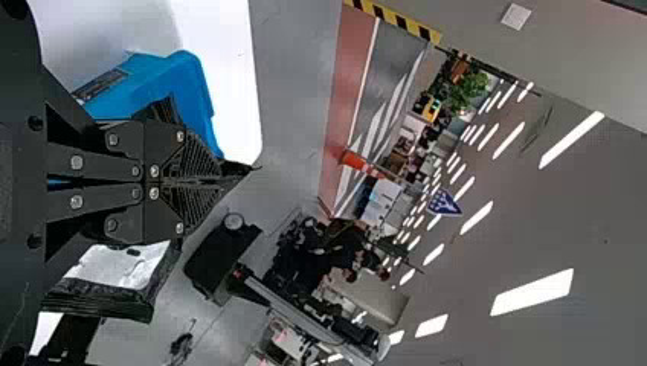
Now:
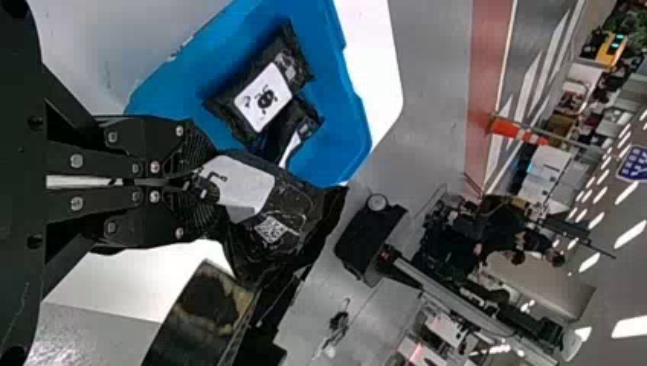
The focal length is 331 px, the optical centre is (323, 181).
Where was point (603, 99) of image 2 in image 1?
[425, 146]
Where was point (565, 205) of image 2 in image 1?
[395, 228]
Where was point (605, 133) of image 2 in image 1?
[425, 172]
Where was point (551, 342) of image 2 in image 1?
[370, 346]
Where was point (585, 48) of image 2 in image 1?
[415, 104]
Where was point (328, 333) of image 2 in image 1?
[168, 358]
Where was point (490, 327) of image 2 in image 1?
[325, 337]
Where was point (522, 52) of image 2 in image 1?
[373, 96]
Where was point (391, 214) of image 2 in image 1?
[246, 233]
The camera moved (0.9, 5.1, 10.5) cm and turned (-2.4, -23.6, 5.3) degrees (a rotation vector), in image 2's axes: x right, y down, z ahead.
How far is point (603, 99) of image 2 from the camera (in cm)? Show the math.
Match in image 1: (425, 146)
Lens distortion: small
With the camera's turn undone = (425, 146) rotated by (2.4, 23.6, -5.3) degrees = (603, 101)
Parallax in y = 101 - 99 = 2 px, too small to triangulate
Estimated depth ≈ 777.3 cm
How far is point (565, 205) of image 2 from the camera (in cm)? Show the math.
Match in image 1: (395, 228)
Lens distortion: small
With the camera's turn undone = (395, 228) rotated by (2.4, 23.6, -5.3) degrees = (566, 207)
Parallax in y = 207 - 205 = 2 px, too small to triangulate
Estimated depth ≈ 776.1 cm
